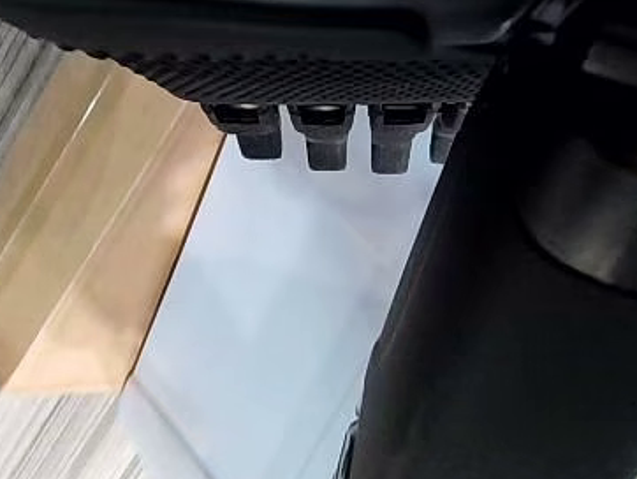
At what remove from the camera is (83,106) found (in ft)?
1.684

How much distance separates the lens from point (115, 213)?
1.533 feet

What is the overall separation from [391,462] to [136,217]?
0.441 m

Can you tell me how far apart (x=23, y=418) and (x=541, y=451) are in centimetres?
83.8

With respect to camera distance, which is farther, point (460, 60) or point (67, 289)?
point (67, 289)

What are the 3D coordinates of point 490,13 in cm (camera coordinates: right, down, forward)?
(1.7, -2.2, 5.0)

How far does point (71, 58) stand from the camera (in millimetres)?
533

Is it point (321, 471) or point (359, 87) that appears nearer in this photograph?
point (359, 87)

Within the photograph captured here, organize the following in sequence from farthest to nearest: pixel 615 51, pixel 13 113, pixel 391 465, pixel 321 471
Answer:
1. pixel 13 113
2. pixel 321 471
3. pixel 391 465
4. pixel 615 51

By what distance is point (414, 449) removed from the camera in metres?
0.067

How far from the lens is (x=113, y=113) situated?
1.615 feet

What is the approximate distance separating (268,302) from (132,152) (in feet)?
0.571

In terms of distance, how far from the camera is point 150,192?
0.472 meters

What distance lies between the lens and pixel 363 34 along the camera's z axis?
5.4 cm

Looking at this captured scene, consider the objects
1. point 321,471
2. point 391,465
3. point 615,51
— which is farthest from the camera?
point 321,471

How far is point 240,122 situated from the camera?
0.447 ft

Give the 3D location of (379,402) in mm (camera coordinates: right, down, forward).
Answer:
(8, 22, 72)

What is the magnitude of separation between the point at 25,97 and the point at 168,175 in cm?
18.5

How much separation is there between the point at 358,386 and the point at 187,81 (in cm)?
31.9

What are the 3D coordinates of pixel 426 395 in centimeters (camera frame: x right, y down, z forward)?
(1.3, 1.8, 6.3)

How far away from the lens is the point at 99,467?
0.901 meters

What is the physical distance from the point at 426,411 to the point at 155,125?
0.444 m
